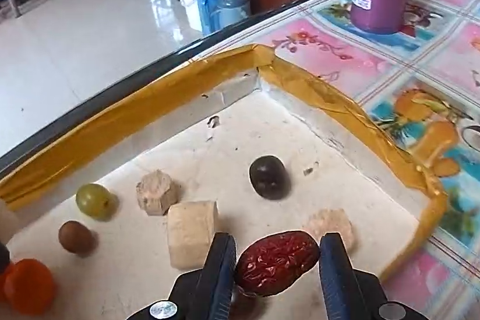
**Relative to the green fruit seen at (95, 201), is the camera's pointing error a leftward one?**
no

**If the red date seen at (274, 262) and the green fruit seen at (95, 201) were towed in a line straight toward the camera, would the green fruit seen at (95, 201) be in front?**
no

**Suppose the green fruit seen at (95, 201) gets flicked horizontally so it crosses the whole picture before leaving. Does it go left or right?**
right

